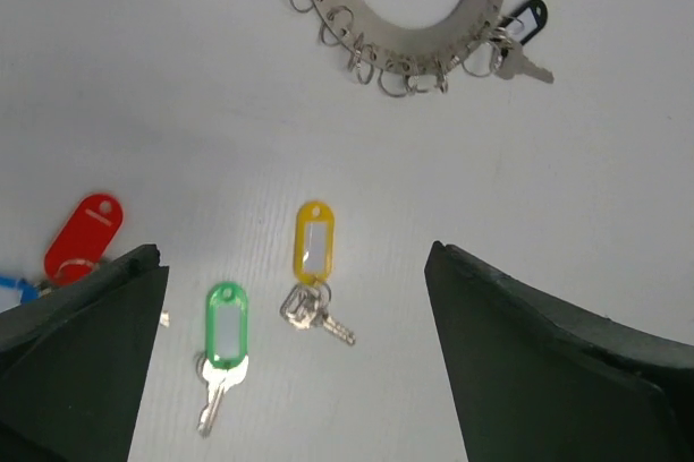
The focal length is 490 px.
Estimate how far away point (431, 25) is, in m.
0.301
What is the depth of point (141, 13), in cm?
24.9
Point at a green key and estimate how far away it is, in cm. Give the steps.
Position in the image: (227, 302)
Opposite edges: (225, 368), (227, 282)
Span in the image = √((227 − 225)² + (368 − 282)²) = 86 px
True span ≈ 4.9 cm
Distance from the camera = focal length × true span / span in the image = 490 × 4.9 / 86 = 27.9 cm
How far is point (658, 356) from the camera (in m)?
0.065
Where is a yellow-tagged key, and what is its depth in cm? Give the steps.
Position in the image: (314, 217)
Opposite edges: (311, 285), (315, 201)
Span in the image = √((315 − 311)² + (285 − 201)²) = 84 px
True span ≈ 4.9 cm
Distance from the camera = focal length × true span / span in the image = 490 × 4.9 / 84 = 28.6 cm
